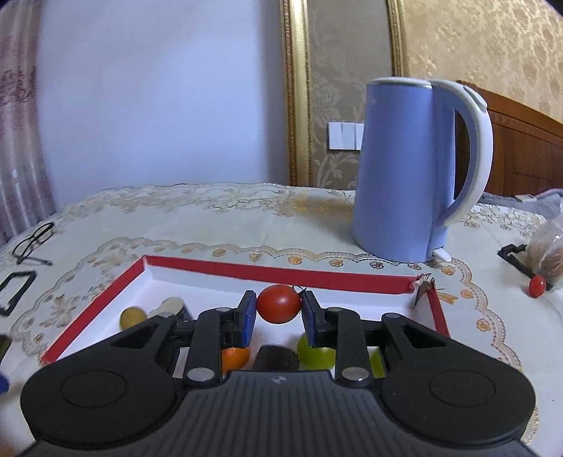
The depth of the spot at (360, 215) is 35.2 cm.
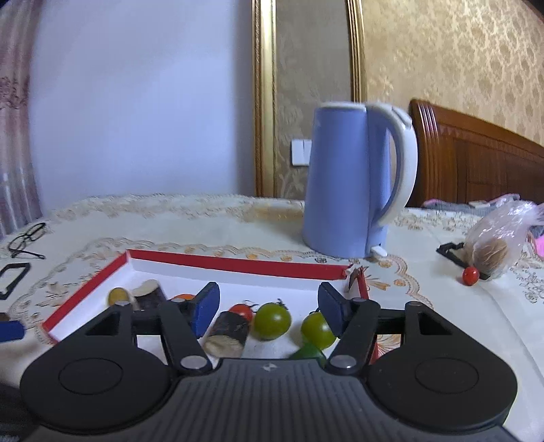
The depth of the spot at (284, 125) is 84.6 cm.
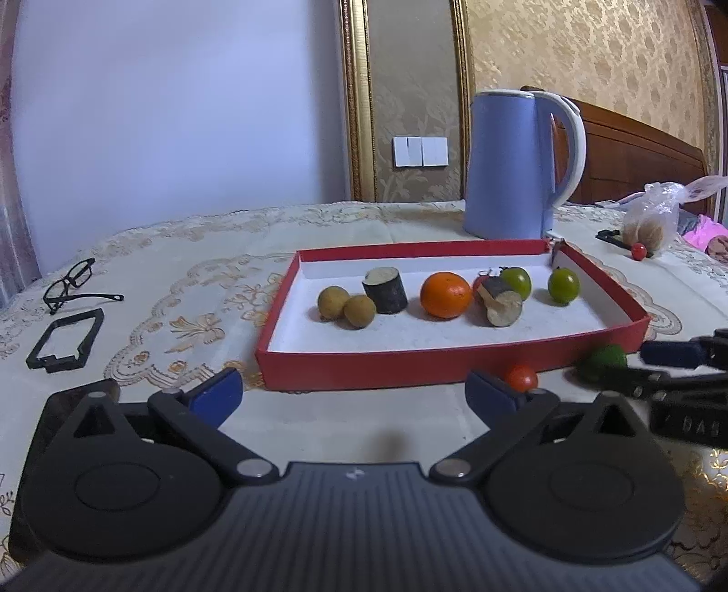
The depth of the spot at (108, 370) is 23.8 cm.
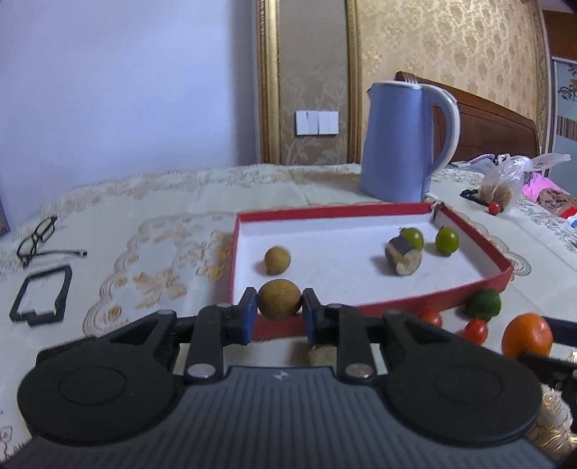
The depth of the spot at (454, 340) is 6.8 cm.
